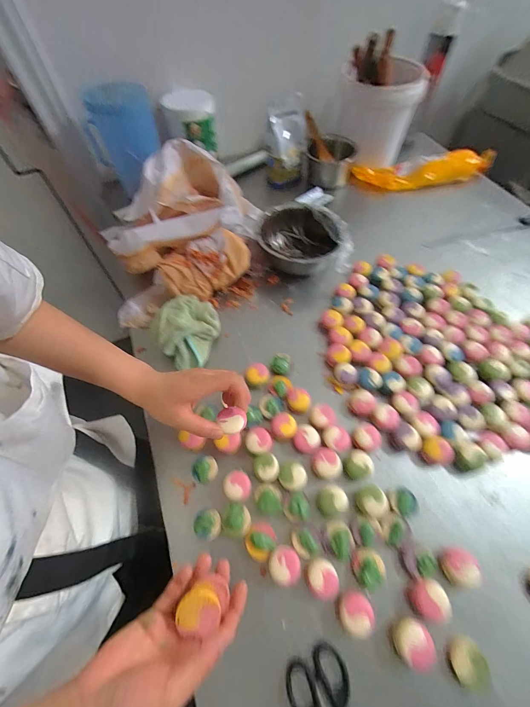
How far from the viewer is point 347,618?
0.328 meters

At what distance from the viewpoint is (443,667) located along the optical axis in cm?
31.7

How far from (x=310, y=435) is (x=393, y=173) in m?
0.742

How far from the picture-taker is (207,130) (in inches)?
27.87

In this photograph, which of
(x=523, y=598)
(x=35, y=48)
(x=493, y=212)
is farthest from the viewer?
(x=493, y=212)

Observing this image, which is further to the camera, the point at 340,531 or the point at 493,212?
the point at 493,212

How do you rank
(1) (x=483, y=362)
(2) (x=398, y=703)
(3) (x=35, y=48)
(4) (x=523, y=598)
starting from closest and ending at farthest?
1. (2) (x=398, y=703)
2. (4) (x=523, y=598)
3. (1) (x=483, y=362)
4. (3) (x=35, y=48)

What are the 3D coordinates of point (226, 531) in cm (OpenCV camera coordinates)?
(-5.0, 22.8, 37.5)

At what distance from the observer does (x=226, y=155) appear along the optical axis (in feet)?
2.812

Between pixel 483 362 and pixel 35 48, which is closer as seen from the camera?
pixel 483 362

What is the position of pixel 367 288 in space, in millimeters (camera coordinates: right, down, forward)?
(205, -130, 580)

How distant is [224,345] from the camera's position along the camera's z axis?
1.757ft

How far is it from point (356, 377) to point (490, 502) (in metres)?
0.242

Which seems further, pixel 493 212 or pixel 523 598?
pixel 493 212

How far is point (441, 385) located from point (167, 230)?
0.549m

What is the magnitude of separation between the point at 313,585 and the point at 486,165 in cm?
99.6

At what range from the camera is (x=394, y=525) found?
0.377m

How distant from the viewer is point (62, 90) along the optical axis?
598mm

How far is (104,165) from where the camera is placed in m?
0.719

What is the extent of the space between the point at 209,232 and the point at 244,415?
362 millimetres

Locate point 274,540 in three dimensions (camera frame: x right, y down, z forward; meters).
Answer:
(0.012, 0.236, 0.369)

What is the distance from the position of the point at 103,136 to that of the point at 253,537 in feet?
2.733

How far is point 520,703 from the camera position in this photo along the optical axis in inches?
11.88
